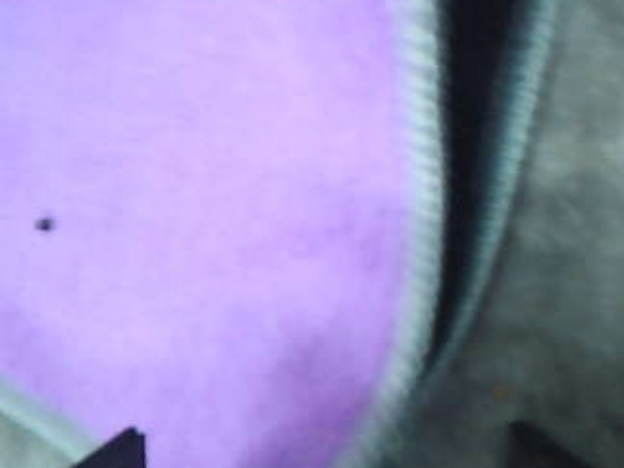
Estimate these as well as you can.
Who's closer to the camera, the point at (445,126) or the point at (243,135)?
The point at (445,126)
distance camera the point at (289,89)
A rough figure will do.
6 inches
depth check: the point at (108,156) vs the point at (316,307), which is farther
The point at (108,156)
